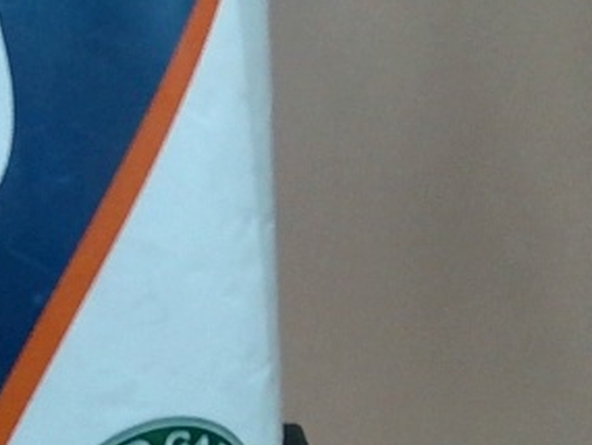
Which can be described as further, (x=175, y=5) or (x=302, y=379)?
(x=302, y=379)

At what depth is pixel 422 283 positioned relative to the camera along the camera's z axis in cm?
31.8

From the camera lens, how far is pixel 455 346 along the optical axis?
31.8cm

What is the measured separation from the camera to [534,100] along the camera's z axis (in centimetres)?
34.3

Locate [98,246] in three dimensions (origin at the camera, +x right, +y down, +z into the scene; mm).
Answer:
(-23, 3, 90)

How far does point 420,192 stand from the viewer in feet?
1.06

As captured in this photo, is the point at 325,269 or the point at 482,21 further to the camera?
the point at 482,21

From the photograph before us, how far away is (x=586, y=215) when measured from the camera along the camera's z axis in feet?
1.12

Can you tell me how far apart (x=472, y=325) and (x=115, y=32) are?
25.7 cm

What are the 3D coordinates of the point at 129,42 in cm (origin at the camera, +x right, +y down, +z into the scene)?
(-1.8, -2.0, 8.7)

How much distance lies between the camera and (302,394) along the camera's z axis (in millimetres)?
299

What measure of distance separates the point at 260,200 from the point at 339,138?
0.711 feet

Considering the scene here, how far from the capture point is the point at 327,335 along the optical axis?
12.02 inches

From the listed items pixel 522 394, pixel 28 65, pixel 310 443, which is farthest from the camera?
pixel 522 394

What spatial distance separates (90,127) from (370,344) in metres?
0.23

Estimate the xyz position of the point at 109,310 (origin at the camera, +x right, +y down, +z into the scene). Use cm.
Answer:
(-2.2, 1.0, 9.2)

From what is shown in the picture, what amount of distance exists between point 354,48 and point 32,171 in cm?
25.3

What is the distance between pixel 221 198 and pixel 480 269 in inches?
9.52

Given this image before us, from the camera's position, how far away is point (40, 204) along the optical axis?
0.286 feet

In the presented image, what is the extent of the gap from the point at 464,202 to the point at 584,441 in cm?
9.9

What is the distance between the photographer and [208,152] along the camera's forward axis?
95mm

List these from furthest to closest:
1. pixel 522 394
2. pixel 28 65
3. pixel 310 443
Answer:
pixel 522 394 → pixel 310 443 → pixel 28 65

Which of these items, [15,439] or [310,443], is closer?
[15,439]
